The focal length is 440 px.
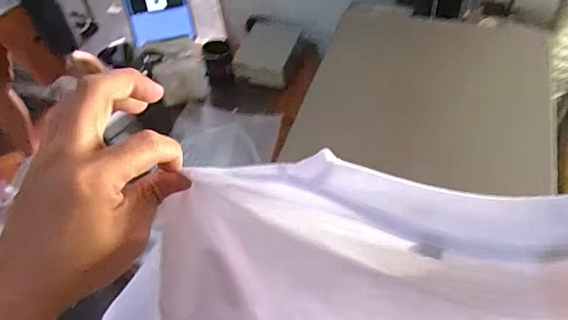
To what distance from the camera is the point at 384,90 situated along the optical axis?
2.376ft

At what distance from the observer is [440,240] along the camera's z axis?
0.24 meters

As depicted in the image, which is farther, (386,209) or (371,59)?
(371,59)

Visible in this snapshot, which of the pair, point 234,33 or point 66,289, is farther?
point 234,33

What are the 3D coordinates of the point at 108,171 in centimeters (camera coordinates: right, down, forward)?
(-9.7, 0.7, 24.5)

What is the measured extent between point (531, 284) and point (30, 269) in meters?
0.27

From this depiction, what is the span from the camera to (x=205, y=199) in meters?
0.32

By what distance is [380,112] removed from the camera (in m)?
0.72

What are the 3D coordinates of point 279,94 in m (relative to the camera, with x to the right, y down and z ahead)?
(-0.011, -0.178, 1.197)

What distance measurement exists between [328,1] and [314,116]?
0.58 m

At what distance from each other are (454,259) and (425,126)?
497 mm

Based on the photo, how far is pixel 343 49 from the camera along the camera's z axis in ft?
2.42

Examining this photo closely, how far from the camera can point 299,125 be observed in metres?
0.74

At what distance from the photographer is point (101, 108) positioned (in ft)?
0.85

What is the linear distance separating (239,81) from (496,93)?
0.70 m

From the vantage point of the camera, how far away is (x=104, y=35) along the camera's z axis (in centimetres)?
262.8

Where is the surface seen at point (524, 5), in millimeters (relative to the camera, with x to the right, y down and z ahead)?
(533, -342, 980)

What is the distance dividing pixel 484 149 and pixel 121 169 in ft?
1.87

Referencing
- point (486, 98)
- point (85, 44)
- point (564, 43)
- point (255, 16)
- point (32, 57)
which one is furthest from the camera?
point (85, 44)

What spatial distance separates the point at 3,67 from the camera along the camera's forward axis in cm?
154.8

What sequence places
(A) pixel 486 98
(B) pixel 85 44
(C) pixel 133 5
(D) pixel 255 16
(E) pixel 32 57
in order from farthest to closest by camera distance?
(B) pixel 85 44
(E) pixel 32 57
(D) pixel 255 16
(C) pixel 133 5
(A) pixel 486 98

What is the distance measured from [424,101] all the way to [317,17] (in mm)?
611

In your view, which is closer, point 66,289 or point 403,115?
point 66,289
